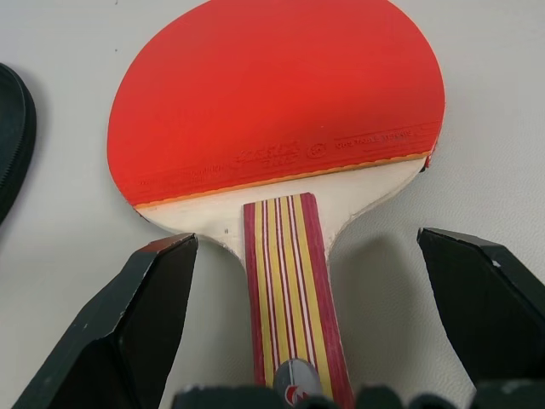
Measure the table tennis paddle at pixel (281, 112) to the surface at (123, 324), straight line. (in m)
0.098 m

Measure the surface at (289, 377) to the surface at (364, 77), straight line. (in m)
0.107 m

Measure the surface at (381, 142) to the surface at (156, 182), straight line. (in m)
0.086 m

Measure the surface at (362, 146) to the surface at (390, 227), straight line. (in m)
0.032 m

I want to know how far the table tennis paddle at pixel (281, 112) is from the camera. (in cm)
13.2 cm

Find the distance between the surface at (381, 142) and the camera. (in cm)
11.6 cm

